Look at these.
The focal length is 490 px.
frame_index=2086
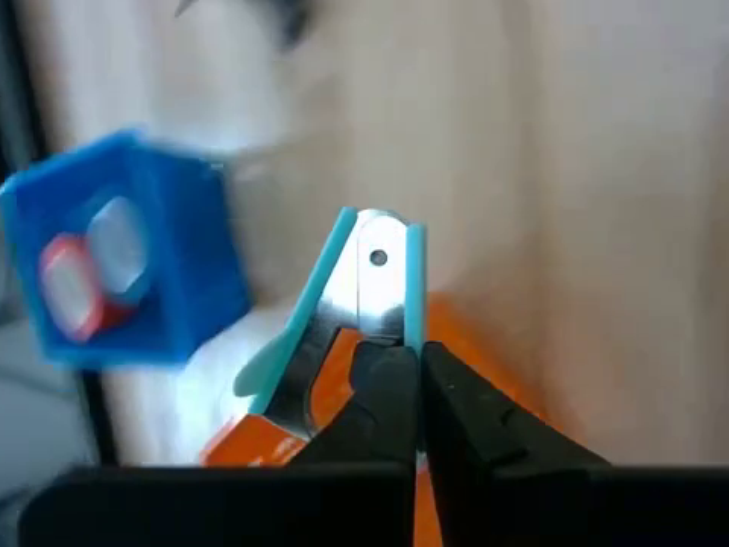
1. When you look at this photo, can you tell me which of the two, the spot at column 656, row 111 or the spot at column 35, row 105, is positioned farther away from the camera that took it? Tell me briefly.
The spot at column 35, row 105, it's more distant.
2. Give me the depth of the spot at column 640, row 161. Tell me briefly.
It's about 15.9cm away.
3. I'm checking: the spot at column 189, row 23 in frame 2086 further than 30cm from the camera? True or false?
false
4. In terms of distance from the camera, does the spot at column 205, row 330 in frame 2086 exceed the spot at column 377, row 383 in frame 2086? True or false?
true
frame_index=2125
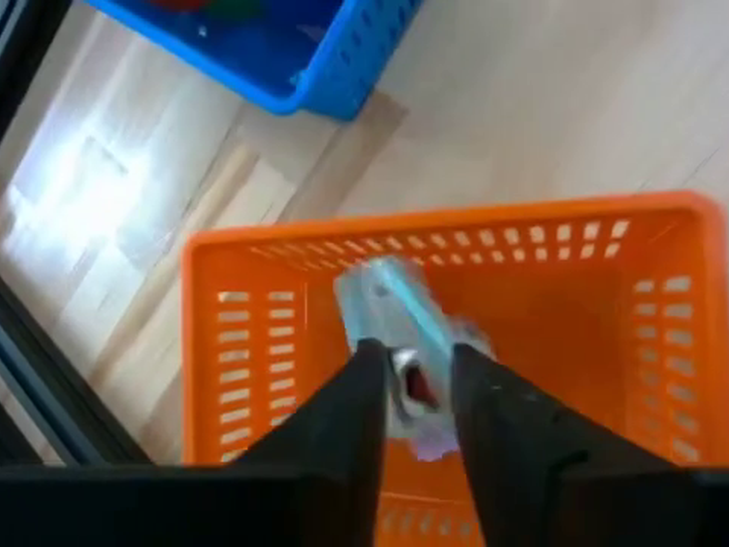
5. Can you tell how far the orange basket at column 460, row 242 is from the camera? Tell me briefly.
Somewhere near 14.7cm.
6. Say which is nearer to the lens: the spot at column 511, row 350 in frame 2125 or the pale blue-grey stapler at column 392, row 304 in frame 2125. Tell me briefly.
The pale blue-grey stapler at column 392, row 304 in frame 2125 is nearer.
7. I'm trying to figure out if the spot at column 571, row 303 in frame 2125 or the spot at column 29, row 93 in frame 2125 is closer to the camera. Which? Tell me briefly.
The spot at column 571, row 303 in frame 2125, I think.
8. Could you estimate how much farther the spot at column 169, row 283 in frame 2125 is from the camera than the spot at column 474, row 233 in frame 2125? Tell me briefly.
The gap is 10.2cm.
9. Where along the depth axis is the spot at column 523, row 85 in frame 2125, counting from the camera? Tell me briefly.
Depth: 17.9cm.
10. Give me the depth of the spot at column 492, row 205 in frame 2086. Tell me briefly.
Estimated at 18.9cm.
